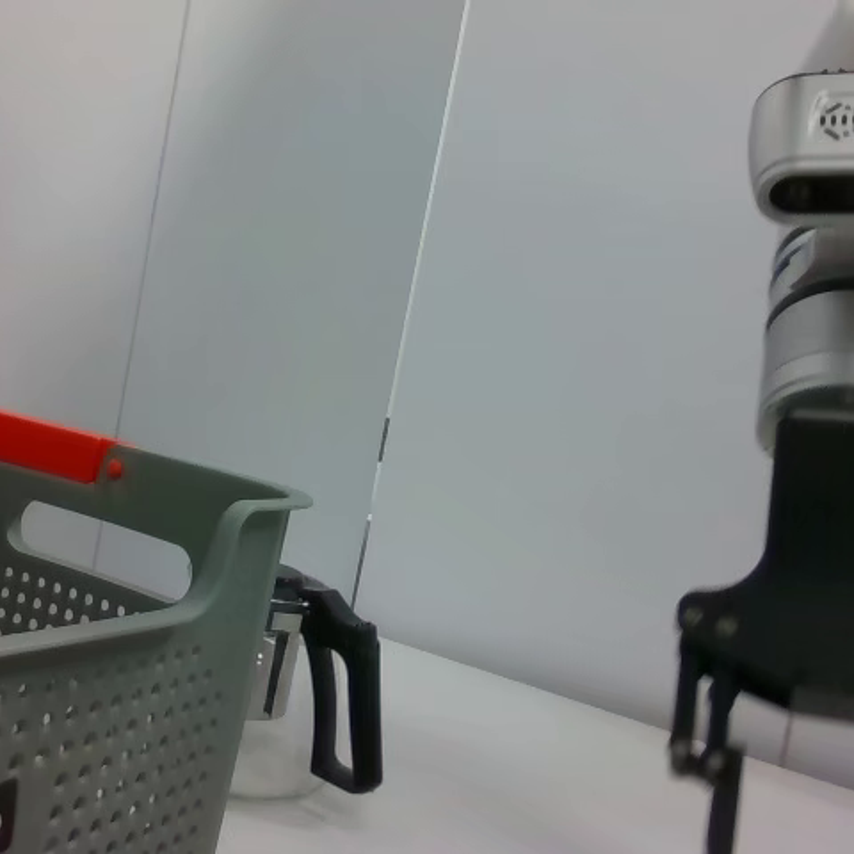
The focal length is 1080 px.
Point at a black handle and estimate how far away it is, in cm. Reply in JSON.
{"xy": [333, 630], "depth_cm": 59.5}
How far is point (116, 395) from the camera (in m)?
0.698
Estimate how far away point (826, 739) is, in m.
0.855
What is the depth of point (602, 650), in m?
0.936
